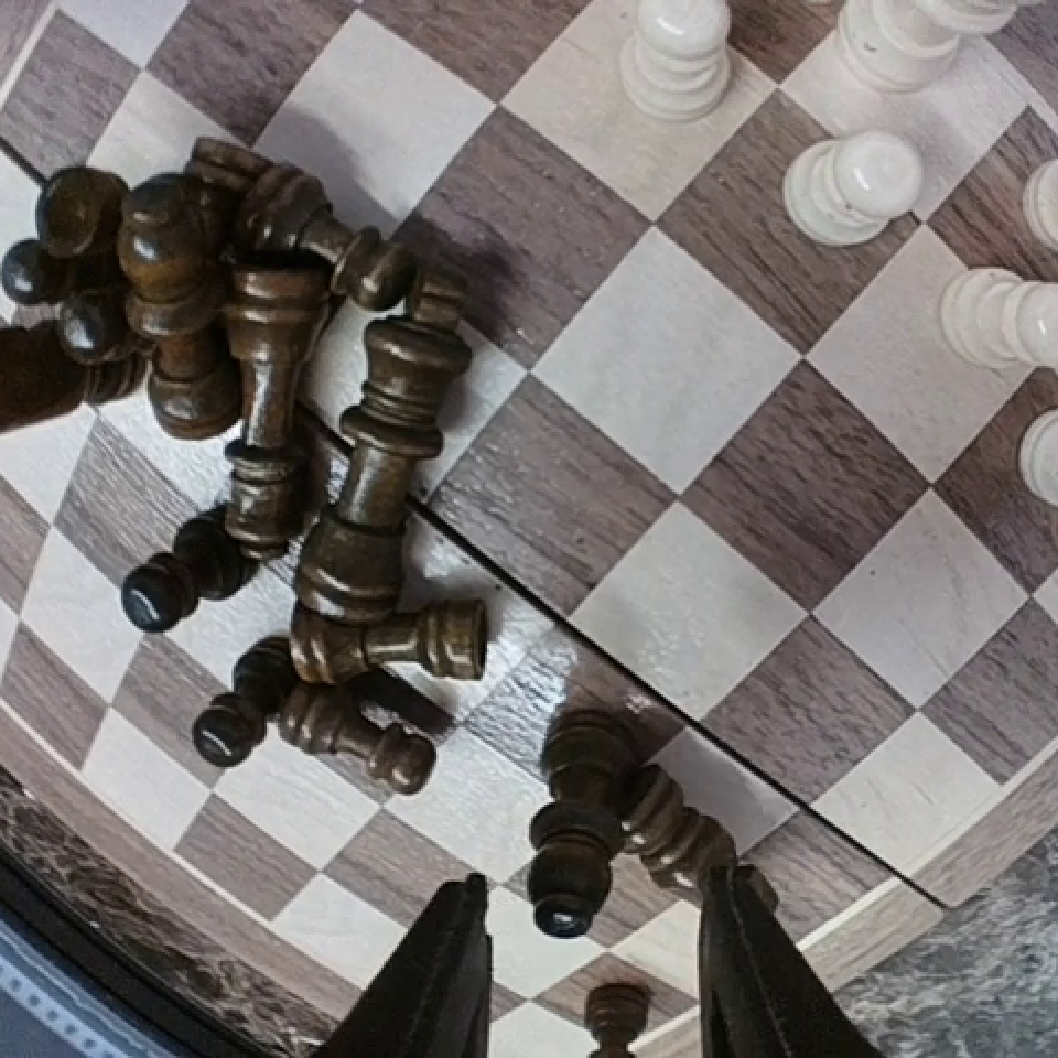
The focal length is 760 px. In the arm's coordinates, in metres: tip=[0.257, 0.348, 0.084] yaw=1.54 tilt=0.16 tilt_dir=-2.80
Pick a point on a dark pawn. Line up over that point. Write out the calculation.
Dark pawn: pixel (203, 567)
Where the gripper would land: (598, 872)
Offset right in the image ~ -0.067 m
Offset up in the image ~ 0.038 m
Image right, in the arm's axes = (cos(yaw), sin(yaw)) = (cos(1.54), sin(1.54)) = (0.031, 1.000)
Image up, in the arm's axes = (-sin(yaw), cos(yaw)) = (-1.000, 0.031)
Move = offset right * image right + offset up * image up = -0.067 * (0.031, 1.000) + 0.038 * (-1.000, 0.031) = (-0.040, -0.066) m
New position = tip + move = (0.257, 0.348) + (-0.040, -0.066) = (0.217, 0.282) m
Length of the move = sqrt((-0.040)**2 + (-0.066)**2) = 0.077 m
Lined up before the move (within 0.02 m)? 0.077 >= 0.02, so no
